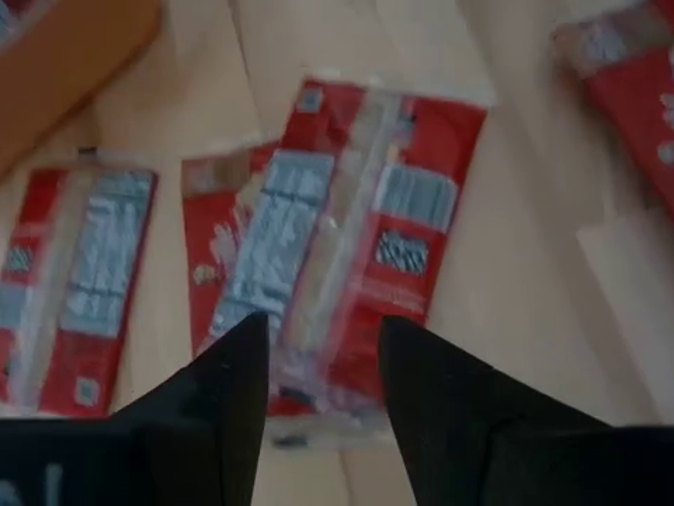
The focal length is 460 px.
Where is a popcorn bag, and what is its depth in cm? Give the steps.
Position in the image: (56, 325)
Opposite edges: (39, 409), (92, 163)
Apparent size = √((92 - 39)² + (409 - 163)²) = 252 px
Actual size ≈ 16.1 cm
Depth = focal length × actual size / apparent size = 460 × 16.1 / 252 = 29.4 cm
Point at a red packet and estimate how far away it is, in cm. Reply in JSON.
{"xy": [649, 54], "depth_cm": 20.0}
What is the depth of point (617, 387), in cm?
19.6
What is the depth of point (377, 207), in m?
0.23
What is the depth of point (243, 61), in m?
0.30
